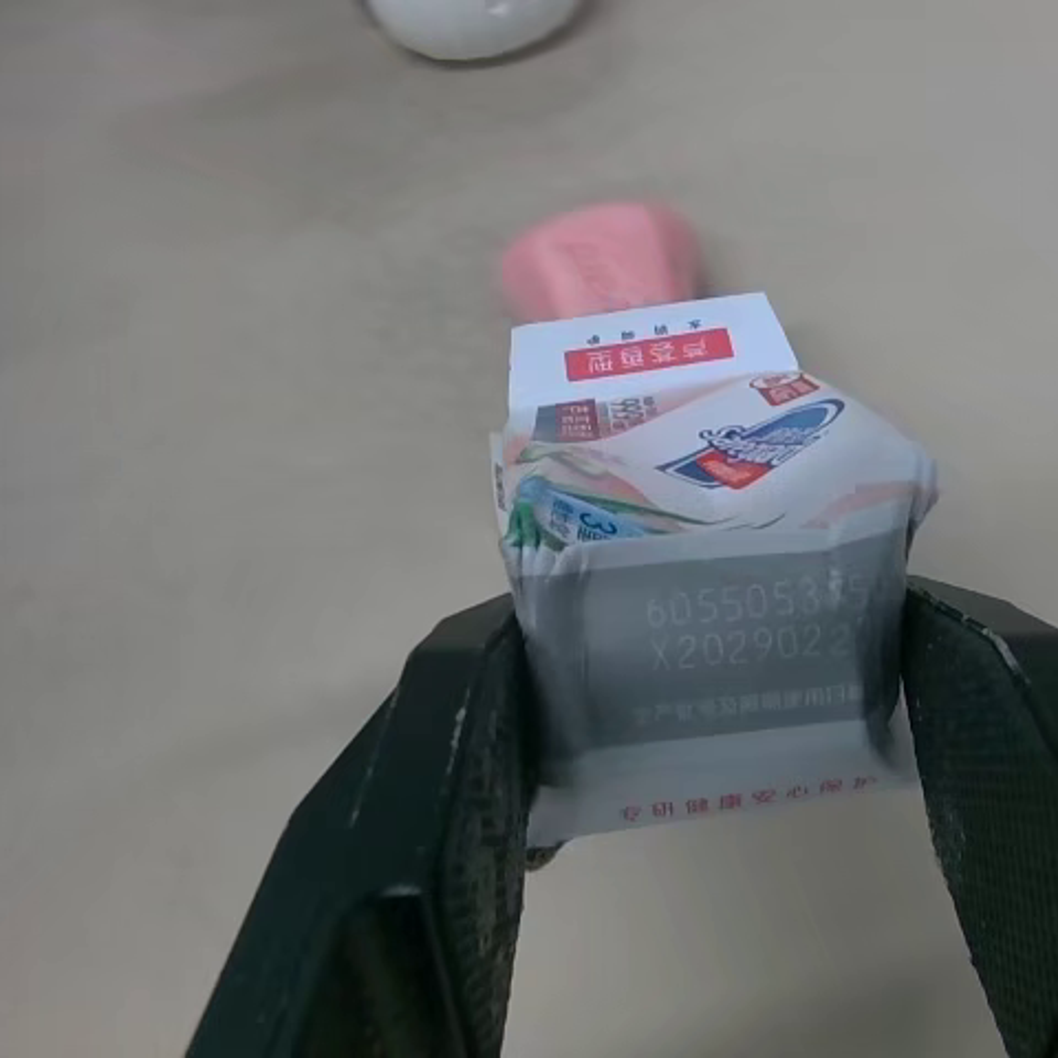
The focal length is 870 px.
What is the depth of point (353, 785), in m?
0.065
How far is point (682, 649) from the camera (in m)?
0.085
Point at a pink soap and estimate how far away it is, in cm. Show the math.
Position in the image: (616, 254)
Opposite edges: (501, 274), (695, 244)
Size in the image = √((695 − 501)² + (274 − 244)²) = 196 px
Physical size ≈ 4.3 cm
Depth = focal length × physical size / size in the image = 870 × 4.3 / 196 = 19.1 cm
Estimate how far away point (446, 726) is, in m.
0.069
